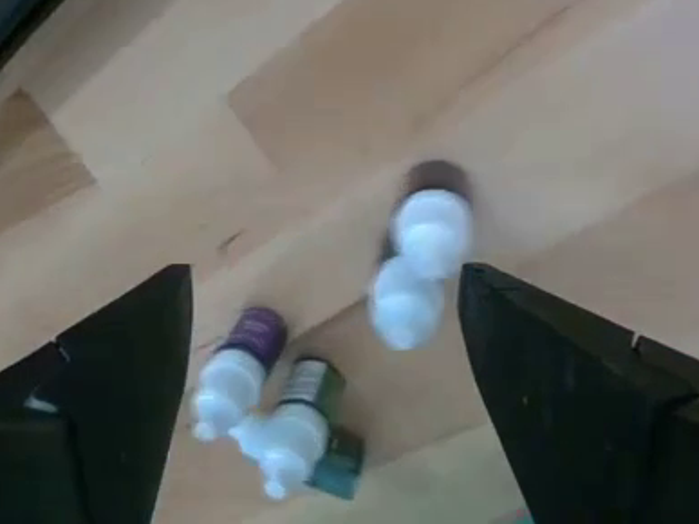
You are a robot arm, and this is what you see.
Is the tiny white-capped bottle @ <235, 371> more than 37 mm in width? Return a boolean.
False
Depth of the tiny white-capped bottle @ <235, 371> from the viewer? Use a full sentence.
The tiny white-capped bottle @ <235, 371> is at a depth of 166 mm.
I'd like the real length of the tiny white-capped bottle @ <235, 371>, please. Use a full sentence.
The actual length of the tiny white-capped bottle @ <235, 371> is close to 46 mm.
